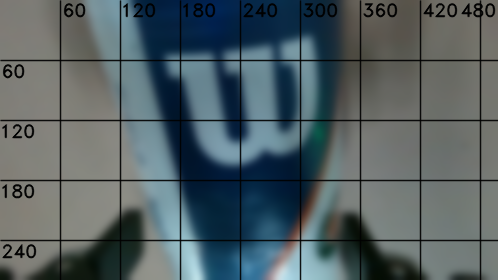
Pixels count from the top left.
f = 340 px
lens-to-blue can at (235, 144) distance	0.086m.
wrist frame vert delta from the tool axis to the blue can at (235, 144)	0.059m up.
